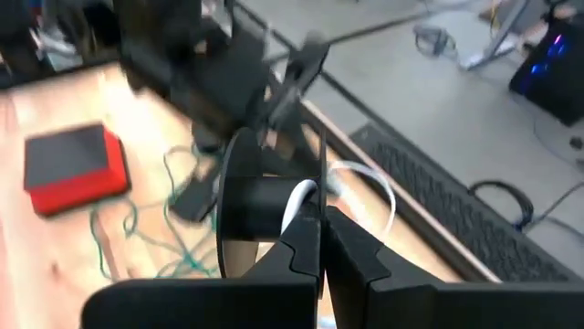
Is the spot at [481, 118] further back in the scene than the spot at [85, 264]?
yes
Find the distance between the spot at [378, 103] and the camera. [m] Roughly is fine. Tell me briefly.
That's 1.8 meters.
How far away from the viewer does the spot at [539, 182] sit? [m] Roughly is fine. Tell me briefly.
The depth is 1.5 meters.
